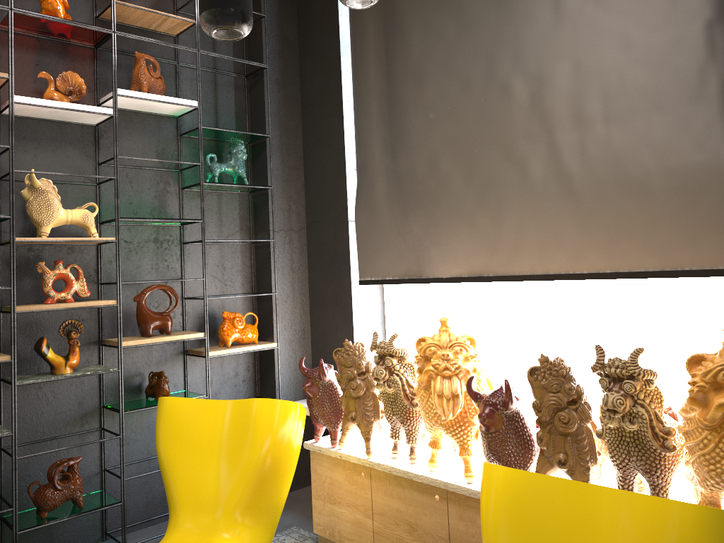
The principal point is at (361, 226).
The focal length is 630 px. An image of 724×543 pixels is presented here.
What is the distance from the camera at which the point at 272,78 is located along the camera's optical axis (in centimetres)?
418

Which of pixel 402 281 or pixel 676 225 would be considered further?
pixel 402 281

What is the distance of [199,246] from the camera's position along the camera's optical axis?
391 centimetres

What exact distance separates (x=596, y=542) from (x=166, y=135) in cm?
323

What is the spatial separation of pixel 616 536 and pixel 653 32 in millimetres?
1998

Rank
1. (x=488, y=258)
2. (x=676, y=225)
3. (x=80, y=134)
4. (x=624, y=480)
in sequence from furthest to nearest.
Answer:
(x=80, y=134) > (x=488, y=258) > (x=676, y=225) > (x=624, y=480)

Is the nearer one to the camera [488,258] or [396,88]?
[488,258]

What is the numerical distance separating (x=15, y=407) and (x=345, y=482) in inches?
62.4

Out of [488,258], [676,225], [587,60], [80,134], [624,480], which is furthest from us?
[80,134]

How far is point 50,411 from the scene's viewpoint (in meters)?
3.26

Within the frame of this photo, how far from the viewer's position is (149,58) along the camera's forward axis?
3569 millimetres

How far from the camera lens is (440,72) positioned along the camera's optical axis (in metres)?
3.38

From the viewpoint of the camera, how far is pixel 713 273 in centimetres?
238

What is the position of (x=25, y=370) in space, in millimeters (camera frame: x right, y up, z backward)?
(-1717, -739, -3194)

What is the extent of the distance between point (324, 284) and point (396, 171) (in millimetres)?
964

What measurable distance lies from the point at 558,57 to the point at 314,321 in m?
2.27

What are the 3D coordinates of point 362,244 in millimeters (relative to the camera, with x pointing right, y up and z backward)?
(2, -115, -3840)

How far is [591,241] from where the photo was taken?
2.75 m

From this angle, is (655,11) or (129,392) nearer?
(655,11)

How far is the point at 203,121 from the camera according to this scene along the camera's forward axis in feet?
13.1

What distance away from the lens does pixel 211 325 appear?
3918mm

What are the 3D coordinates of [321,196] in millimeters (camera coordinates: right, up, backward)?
(-269, 194, -4143)

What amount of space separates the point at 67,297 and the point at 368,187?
1768 mm
